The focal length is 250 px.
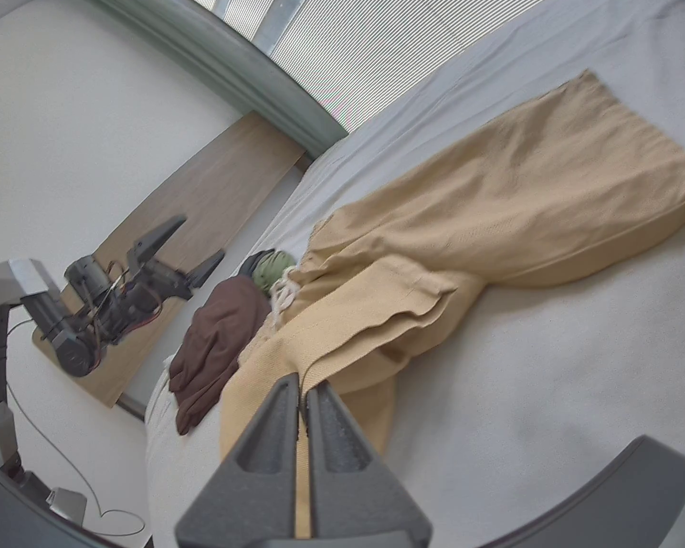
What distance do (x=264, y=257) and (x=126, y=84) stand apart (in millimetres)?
1306

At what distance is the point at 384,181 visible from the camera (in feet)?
1.389

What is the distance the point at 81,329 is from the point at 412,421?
1.348 ft

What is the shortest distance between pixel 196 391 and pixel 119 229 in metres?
0.753

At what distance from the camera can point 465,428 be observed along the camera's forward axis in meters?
0.128

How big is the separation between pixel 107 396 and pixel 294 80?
1649mm

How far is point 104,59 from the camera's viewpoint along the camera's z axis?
62.8cm

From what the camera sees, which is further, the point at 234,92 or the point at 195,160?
the point at 234,92

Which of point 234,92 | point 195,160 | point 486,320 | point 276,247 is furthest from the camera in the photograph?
point 234,92

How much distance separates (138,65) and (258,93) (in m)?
0.752

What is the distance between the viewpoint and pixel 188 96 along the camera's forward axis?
96.6cm

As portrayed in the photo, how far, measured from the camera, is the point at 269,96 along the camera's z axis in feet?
3.360

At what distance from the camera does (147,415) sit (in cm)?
60.1

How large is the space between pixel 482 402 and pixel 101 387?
1043 millimetres

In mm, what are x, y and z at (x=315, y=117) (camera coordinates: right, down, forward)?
(-118, -796, 1106)

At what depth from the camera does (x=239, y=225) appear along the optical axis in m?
1.006

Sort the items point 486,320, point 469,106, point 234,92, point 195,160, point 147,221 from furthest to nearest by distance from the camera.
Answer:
point 234,92, point 195,160, point 147,221, point 469,106, point 486,320

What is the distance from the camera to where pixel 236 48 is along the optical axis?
0.835 m

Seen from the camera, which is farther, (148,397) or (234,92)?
(234,92)

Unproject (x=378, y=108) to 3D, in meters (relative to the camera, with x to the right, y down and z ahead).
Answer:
(0.203, -0.807, 1.067)

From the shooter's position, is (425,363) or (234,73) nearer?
(425,363)

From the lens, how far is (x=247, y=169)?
1071 millimetres

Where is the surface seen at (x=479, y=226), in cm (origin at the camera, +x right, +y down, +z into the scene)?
(9.8, -3.1, 16.4)
